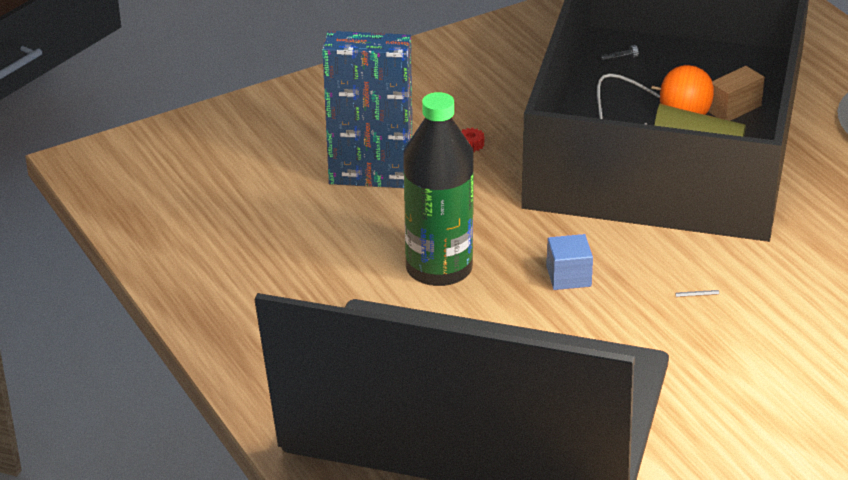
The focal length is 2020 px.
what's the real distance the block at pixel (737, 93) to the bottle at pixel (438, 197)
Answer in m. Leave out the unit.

0.45

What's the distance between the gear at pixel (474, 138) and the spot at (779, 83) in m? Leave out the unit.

0.37

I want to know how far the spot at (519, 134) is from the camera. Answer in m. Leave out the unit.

2.23

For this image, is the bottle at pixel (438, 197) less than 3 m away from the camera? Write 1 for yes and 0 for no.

1

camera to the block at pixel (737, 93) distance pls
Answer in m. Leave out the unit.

2.23

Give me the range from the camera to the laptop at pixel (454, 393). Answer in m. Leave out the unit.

1.71

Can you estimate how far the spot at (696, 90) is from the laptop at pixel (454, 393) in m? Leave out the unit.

0.63

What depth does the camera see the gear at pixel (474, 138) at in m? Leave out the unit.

2.21

